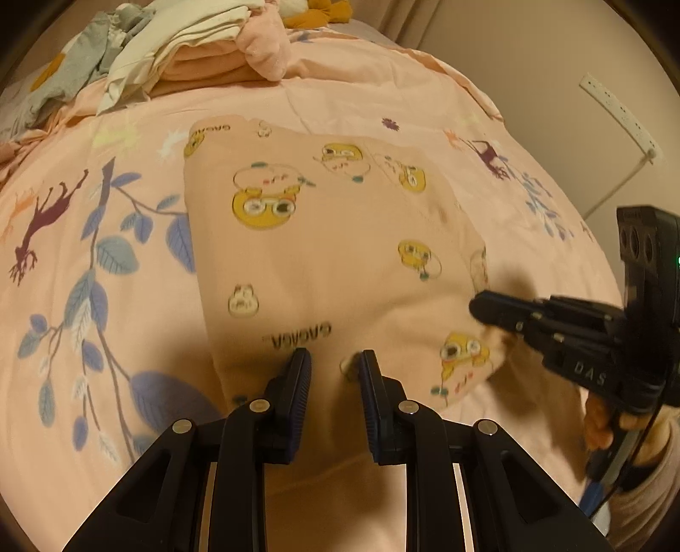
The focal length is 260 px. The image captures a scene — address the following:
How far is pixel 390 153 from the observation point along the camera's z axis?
206 millimetres

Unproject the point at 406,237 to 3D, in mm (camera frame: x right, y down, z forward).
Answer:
(40, -32, 151)

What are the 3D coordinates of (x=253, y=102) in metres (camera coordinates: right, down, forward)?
(-0.103, -0.229, 0.245)

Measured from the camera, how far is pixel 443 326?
0.457 feet

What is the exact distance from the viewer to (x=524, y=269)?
0.23 m

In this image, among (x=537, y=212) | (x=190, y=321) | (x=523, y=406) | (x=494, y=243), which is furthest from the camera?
(x=537, y=212)

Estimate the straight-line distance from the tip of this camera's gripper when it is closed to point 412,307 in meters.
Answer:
0.05

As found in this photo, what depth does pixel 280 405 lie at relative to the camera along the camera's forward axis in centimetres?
7.7

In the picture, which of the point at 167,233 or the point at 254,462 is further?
the point at 167,233

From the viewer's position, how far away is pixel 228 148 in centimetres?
14.1

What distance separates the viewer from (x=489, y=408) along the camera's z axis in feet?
0.45

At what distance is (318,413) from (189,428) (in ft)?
0.19

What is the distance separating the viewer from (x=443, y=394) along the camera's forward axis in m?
0.12

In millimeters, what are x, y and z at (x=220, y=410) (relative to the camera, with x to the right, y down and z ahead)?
(-55, 55, 104)

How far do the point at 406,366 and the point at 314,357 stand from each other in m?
0.05

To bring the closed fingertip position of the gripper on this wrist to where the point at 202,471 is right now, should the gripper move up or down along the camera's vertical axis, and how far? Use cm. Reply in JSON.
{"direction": "down", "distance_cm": 1.9}

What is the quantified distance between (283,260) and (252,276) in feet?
0.05

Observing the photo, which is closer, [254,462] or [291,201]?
[254,462]

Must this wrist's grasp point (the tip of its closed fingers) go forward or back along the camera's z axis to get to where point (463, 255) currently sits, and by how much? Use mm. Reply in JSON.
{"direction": "forward", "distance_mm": 39}

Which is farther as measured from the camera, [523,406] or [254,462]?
[523,406]

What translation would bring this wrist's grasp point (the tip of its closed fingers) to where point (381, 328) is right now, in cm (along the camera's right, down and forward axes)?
(2.1, -1.7, -0.5)

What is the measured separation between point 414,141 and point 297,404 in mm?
332

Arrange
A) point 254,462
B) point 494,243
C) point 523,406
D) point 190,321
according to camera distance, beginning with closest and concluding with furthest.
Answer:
point 254,462 → point 190,321 → point 523,406 → point 494,243

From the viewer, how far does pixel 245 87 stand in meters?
0.26

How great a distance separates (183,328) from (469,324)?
0.533 ft

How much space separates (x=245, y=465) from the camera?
0.170 feet

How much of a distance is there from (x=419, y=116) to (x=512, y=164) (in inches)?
8.71
